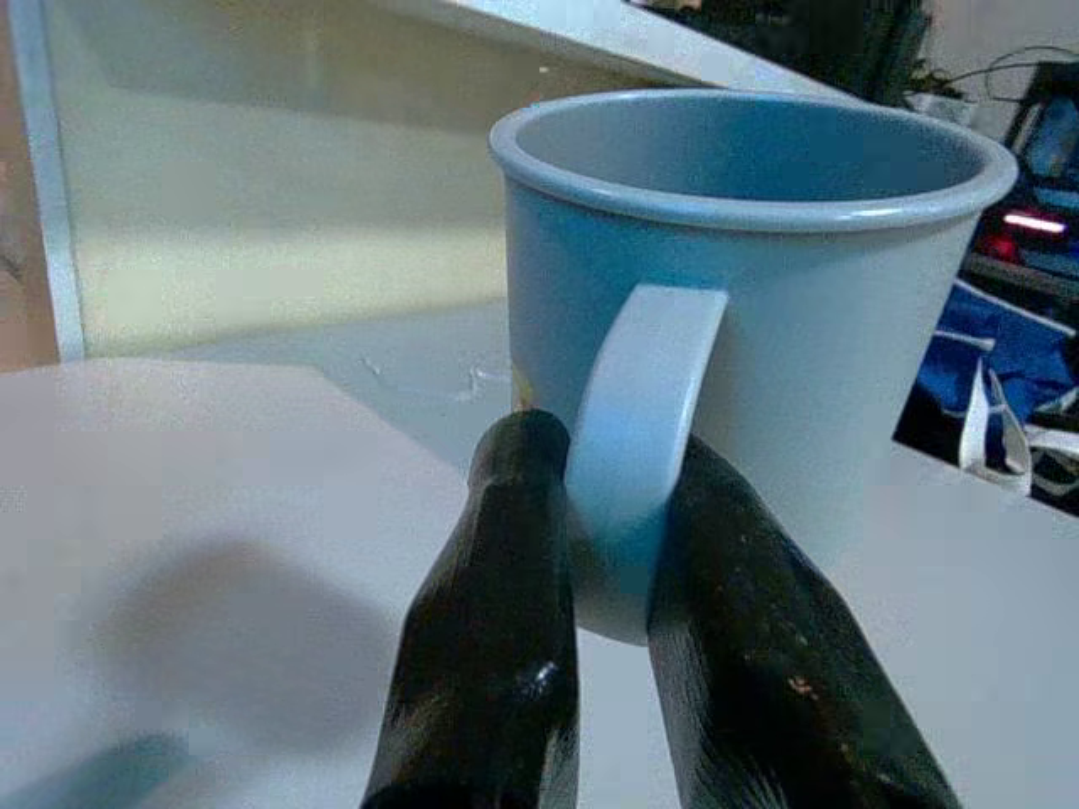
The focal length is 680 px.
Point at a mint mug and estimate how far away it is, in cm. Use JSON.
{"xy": [732, 262], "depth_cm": 8.4}
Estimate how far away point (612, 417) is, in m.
0.076
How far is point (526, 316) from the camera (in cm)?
11.6
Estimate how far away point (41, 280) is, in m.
0.445
